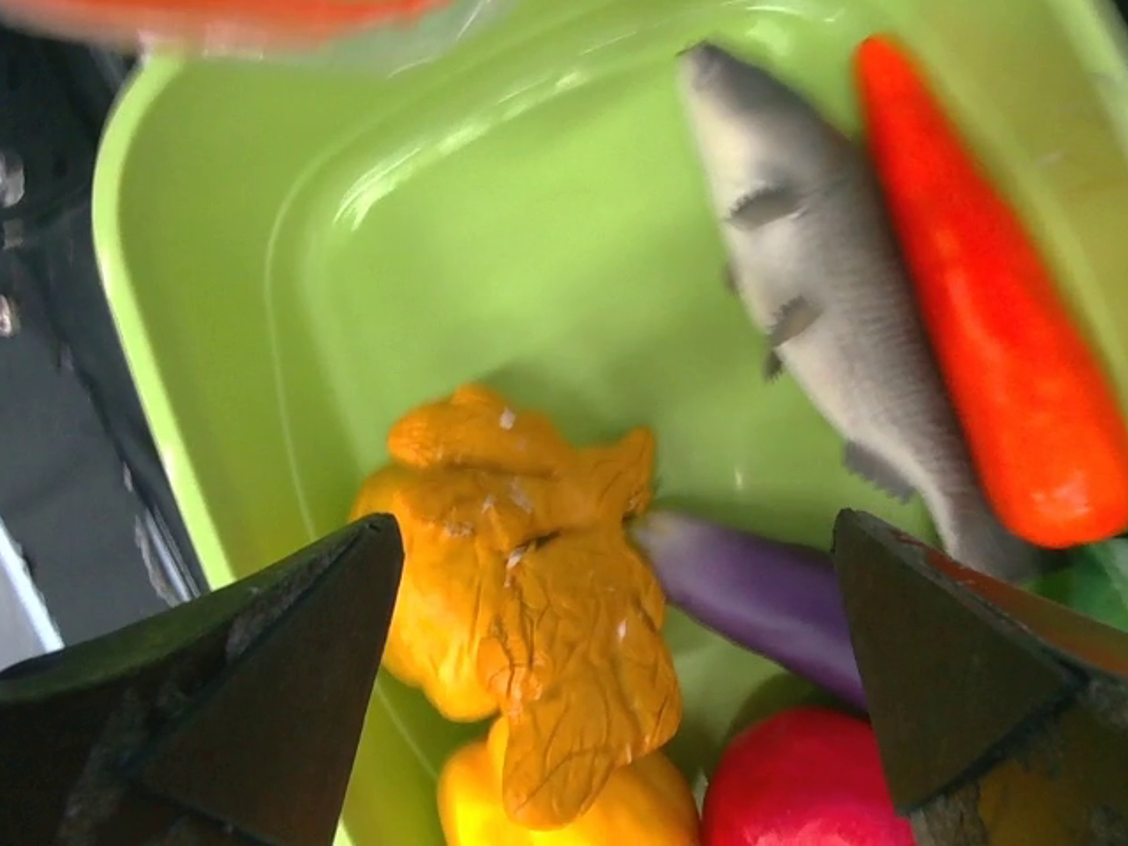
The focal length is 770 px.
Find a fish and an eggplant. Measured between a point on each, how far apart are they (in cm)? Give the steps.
Fish: pixel (816, 272), depth ~ 23.8 cm
Eggplant: pixel (749, 582), depth ~ 24.8 cm
Gap in the image plane ~ 10.1 cm
Depth gap = 24.8 - 23.8 = 1.0 cm
Total distance = sqrt(gap in the image plane**2 + depth gap**2) = sqrt(10.1**2 + 1.0**2) = 10.1 cm
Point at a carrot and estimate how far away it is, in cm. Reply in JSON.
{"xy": [1030, 386], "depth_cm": 22.5}
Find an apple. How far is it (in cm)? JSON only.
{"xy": [795, 792], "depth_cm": 22.3}
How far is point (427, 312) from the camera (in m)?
0.289
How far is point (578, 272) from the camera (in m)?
0.284
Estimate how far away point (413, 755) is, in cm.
25.3
